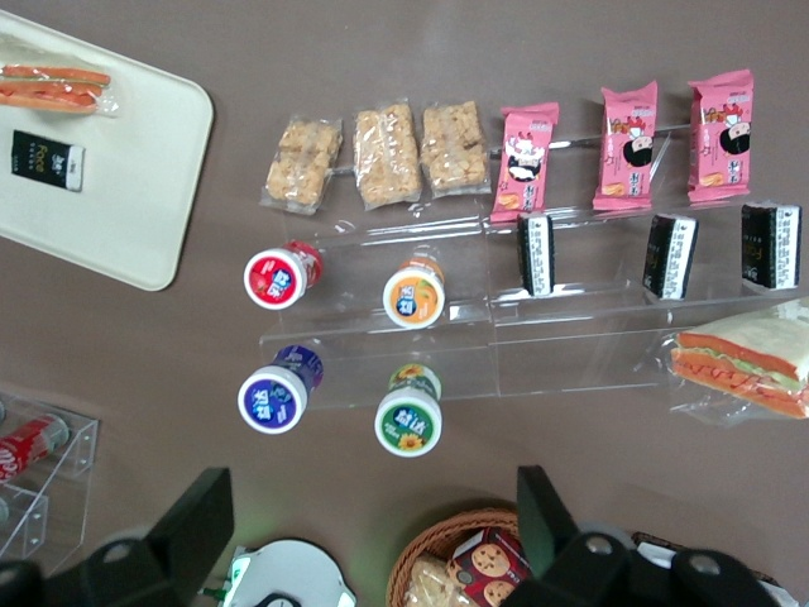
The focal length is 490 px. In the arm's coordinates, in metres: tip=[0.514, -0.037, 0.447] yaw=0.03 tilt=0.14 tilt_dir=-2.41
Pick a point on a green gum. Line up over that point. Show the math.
Green gum: at (410, 423)
Spot straight below the gripper: (434, 294)
Offset right in the image ≈ -0.017 m
Offset up in the image ≈ -0.095 m
Image right, in the arm's axes = (cos(yaw), sin(yaw)) = (cos(0.03), sin(0.03)) = (1.000, 0.030)
Image up, in the arm's axes = (-sin(yaw), cos(yaw)) = (-0.030, 1.000)
Move = offset right × image right + offset up × image up = -0.017 × (1.000, 0.030) + (-0.095) × (-0.030, 1.000) = (-0.014, -0.096) m
Target = tip + move = (0.514, -0.037) + (-0.014, -0.096) = (0.500, -0.133) m
Length of the move = √((-0.014)² + (-0.096)²) = 0.097 m
Lined up already (within 0.02 m)? 0.097 ≥ 0.02, so no
